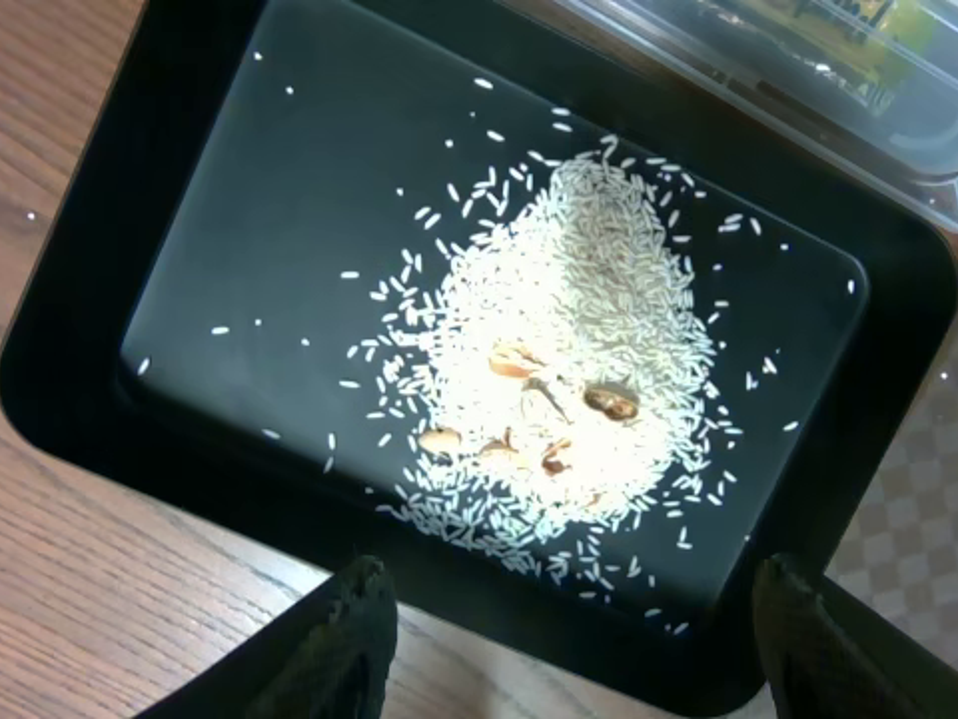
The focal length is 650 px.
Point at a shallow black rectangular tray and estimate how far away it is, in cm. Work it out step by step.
Pixel: (82, 412)
Endpoints: (88, 150), (867, 479)
Size in the image = sqrt((867 - 88)^2 + (479 - 150)^2) = 846 px
Physical size ≈ 27.5 cm
Depth = focal length * physical size / size in the image = 650 * 27.5 / 846 = 21.1 cm
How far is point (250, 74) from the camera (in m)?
0.231
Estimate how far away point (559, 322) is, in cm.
24.3
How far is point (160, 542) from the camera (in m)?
0.248
